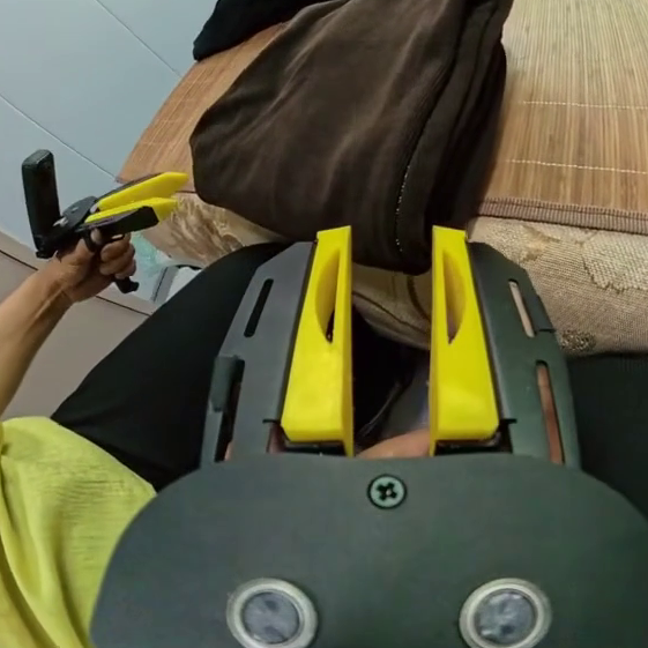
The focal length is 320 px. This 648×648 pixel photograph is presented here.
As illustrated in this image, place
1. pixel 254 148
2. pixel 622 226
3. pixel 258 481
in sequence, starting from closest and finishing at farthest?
pixel 258 481 → pixel 622 226 → pixel 254 148

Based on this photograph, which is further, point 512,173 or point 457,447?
point 512,173

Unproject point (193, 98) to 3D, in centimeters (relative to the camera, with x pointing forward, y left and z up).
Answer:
(64.9, 36.1, 53.0)

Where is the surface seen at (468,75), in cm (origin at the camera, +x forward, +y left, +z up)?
(15.4, -9.2, 16.5)

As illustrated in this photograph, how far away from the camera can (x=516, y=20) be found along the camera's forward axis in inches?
7.90

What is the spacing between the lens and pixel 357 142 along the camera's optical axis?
0.20 m

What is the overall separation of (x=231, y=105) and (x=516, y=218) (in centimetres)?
32.8

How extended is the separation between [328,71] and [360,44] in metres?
0.04

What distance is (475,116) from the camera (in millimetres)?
170

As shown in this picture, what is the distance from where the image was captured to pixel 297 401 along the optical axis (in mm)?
74

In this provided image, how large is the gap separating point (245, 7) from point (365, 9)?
643 millimetres

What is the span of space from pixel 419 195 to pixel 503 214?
0.215 feet

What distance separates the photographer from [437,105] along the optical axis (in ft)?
0.54

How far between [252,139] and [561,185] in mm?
284

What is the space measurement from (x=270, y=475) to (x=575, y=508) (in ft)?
0.18

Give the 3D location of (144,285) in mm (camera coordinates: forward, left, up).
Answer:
(1512, 907, 148)

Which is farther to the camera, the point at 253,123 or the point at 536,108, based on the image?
the point at 253,123

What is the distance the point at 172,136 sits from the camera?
627 mm

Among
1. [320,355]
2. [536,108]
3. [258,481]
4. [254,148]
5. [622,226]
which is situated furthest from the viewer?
[254,148]

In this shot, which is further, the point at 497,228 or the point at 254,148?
the point at 254,148

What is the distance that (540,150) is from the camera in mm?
174

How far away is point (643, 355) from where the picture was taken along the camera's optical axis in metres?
0.15

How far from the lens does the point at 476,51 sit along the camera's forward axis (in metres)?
0.15
